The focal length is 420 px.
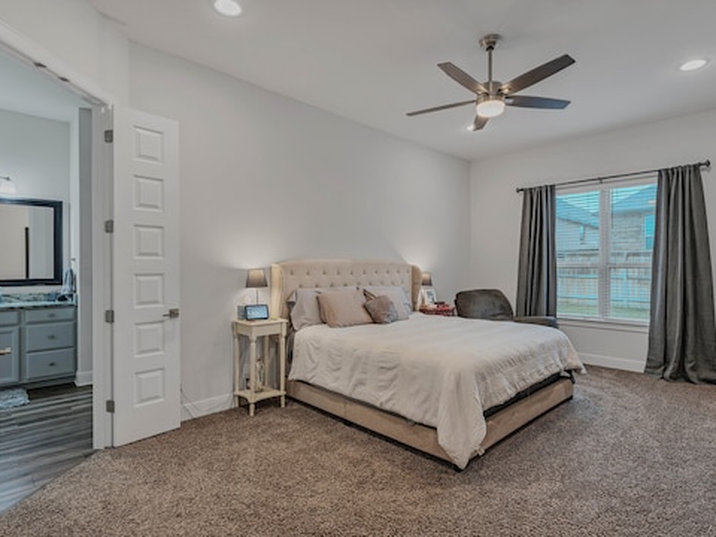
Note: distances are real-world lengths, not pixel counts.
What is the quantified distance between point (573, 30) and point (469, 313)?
323 centimetres

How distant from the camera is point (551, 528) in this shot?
6.48ft

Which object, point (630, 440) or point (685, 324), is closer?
point (630, 440)

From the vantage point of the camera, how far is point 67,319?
15.2ft

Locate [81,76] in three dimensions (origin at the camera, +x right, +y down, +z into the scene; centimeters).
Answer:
(-172, -120, 270)

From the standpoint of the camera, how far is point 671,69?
11.0 ft

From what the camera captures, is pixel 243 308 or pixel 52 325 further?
pixel 52 325

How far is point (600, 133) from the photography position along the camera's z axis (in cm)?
501

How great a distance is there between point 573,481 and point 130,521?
2.42 m

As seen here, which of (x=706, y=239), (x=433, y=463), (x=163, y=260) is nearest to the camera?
(x=433, y=463)

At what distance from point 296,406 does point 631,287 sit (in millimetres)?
4125

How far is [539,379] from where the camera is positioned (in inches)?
124

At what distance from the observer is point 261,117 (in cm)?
399

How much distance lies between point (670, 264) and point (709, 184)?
92 cm

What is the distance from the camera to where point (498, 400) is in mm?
2716

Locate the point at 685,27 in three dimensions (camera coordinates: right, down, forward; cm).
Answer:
(224, -164, 275)

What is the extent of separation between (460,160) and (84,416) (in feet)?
18.1

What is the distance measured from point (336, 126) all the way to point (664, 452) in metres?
4.11

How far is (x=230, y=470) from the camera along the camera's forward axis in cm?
262

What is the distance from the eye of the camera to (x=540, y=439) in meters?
2.97

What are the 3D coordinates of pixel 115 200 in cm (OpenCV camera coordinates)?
(-166, -47, 297)

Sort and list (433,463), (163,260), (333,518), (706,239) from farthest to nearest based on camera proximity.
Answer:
(706,239) → (163,260) → (433,463) → (333,518)
